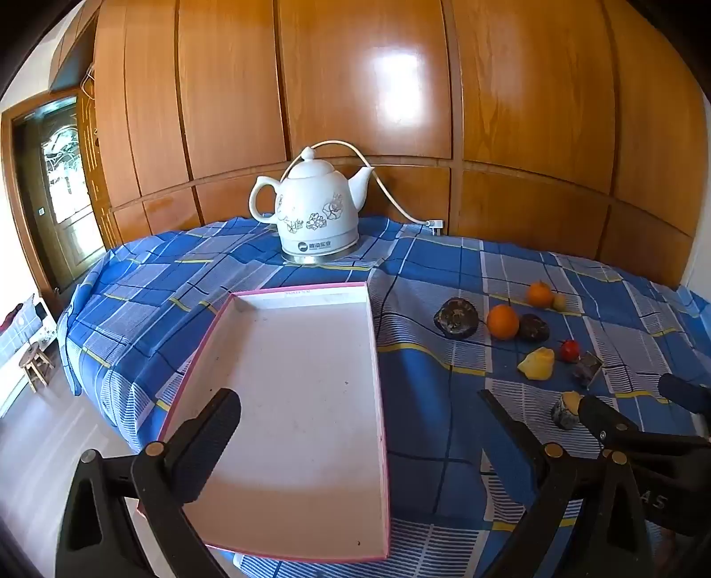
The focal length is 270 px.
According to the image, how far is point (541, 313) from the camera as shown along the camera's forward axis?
32.8 cm

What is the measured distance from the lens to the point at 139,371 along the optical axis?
10.89 inches

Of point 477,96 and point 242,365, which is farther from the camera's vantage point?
point 477,96

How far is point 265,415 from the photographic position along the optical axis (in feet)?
0.748

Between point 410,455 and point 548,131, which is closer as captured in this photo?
point 410,455

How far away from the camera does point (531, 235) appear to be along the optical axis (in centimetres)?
49.9

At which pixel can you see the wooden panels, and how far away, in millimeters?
[400, 89], 413 millimeters

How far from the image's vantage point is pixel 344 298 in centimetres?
35.5

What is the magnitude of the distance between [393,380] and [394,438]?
0.057m

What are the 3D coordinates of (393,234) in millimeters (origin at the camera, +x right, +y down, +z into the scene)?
(85, -161, 565)

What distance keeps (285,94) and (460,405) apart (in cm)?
69.3

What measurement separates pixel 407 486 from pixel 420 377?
10.0 cm

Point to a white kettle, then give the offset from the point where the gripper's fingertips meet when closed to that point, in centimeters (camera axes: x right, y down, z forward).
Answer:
[311, 214], offset (-6.8, -19.1, 29.2)

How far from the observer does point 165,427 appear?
183 millimetres

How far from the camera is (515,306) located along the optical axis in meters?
0.344

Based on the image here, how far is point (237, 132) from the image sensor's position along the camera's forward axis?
1.855 ft

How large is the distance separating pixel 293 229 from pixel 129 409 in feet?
1.213

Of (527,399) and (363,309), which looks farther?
(363,309)

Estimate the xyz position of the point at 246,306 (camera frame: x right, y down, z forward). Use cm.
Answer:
(-14.9, -0.5, 36.0)

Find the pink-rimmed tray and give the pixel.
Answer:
(370, 356)
